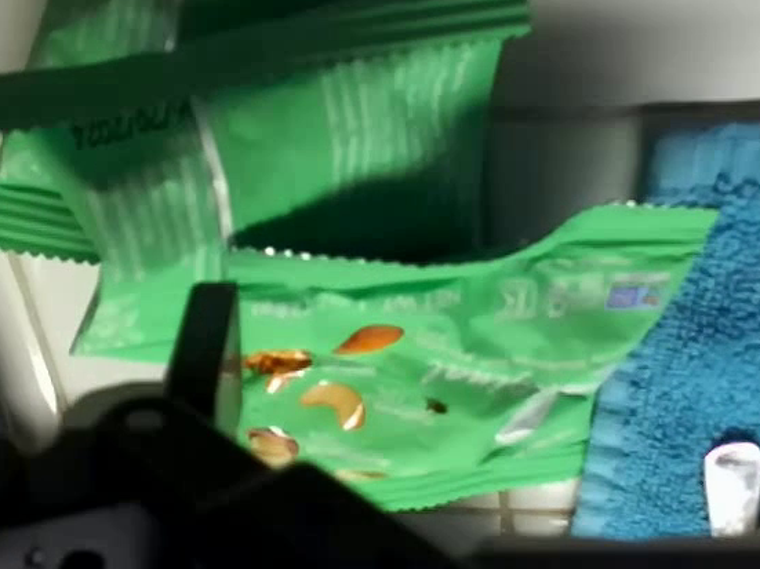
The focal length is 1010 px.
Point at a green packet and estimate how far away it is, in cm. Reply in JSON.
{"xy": [253, 84], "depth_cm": 14.5}
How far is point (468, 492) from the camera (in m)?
0.227
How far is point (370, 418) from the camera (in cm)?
19.1
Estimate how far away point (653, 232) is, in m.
0.171
